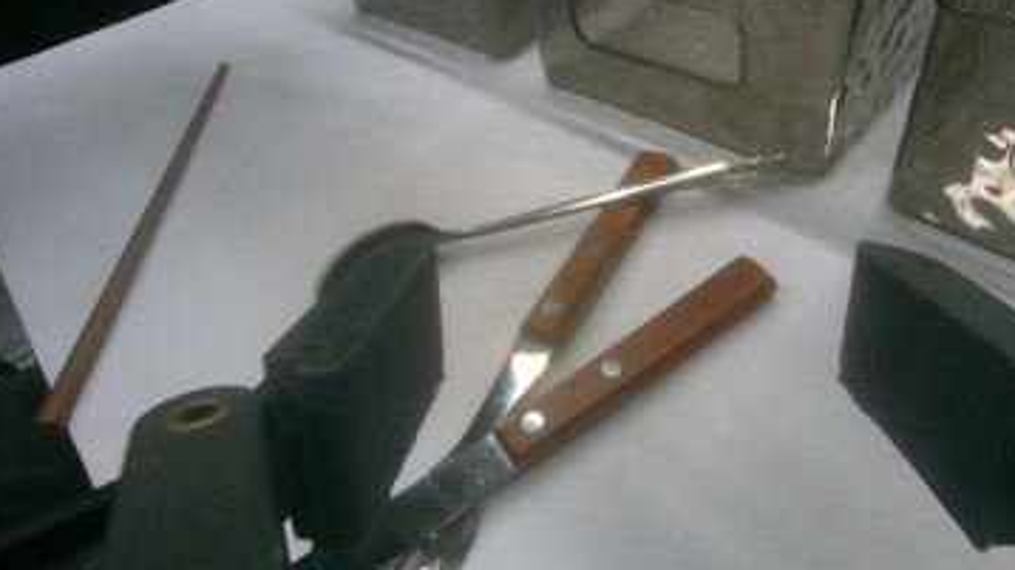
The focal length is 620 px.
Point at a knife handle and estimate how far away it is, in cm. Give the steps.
Pixel: (713, 307)
Edges: (505, 450), (764, 272)
Size in pixels = sqrt((764 - 505)**2 + (450 - 272)**2) = 314 px
Physical size ~ 9.6 cm
Depth = focal length * physical size / size in pixels = 620 * 9.6 / 314 = 19.0 cm
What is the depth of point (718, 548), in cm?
15.3
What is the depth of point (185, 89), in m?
0.36
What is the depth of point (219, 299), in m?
0.24
